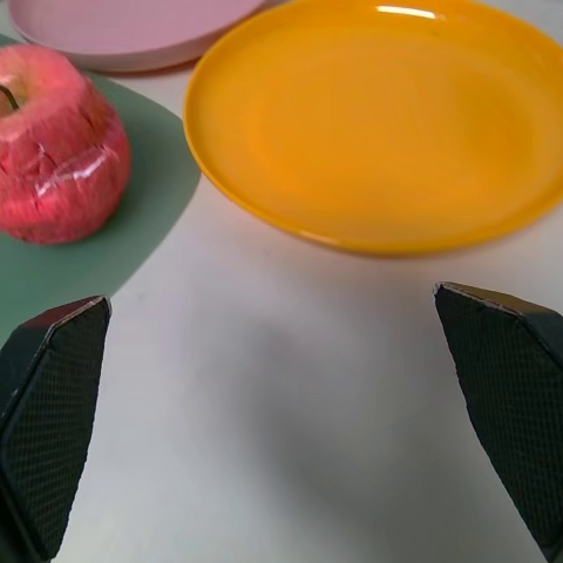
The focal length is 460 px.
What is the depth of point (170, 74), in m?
0.286
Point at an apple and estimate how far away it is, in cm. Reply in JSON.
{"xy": [34, 143], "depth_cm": 16.8}
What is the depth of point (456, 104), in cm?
24.8
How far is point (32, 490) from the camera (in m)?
0.062
